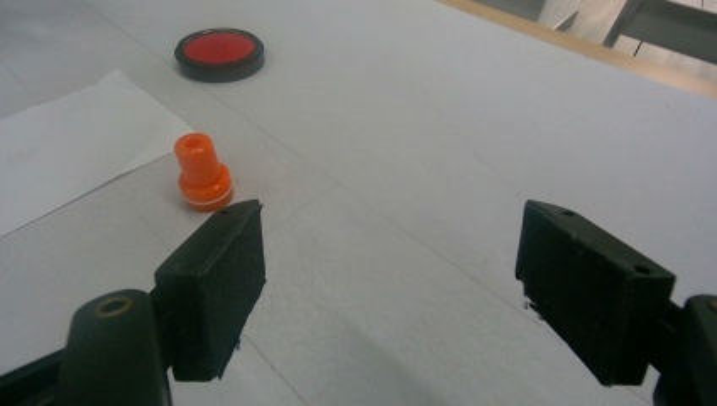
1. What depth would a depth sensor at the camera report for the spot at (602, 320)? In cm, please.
Approx. 7.0 centimeters
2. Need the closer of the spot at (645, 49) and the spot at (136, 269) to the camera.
The spot at (136, 269)
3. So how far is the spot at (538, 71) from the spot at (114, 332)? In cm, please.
Approx. 36.1 centimeters
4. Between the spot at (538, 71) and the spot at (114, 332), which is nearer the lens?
The spot at (114, 332)
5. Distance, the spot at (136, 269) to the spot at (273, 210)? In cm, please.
Approx. 7.0 centimeters
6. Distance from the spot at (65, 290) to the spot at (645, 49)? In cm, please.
Approx. 206.0 centimeters
